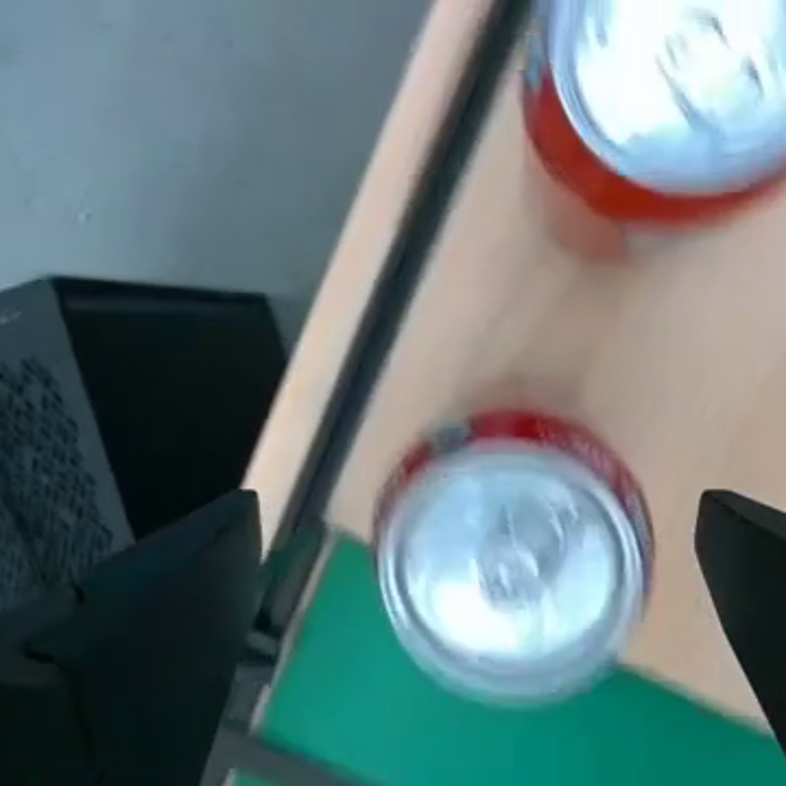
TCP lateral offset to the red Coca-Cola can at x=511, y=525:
0.9 centimetres to the right
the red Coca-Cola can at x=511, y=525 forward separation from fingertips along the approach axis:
2.8 centimetres
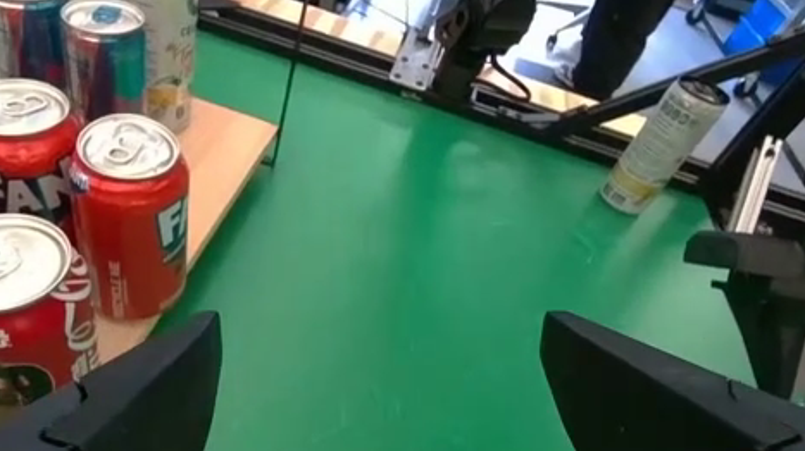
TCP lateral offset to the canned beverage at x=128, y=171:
11.6 centimetres to the left
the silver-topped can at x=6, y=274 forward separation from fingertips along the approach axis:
11.2 centimetres
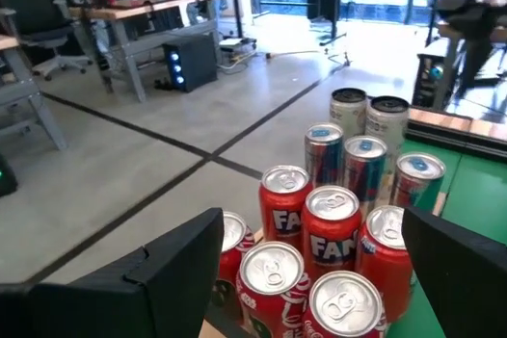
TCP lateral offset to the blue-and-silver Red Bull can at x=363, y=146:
8.9 centimetres to the right
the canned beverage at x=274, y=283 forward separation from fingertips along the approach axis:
10.5 centimetres
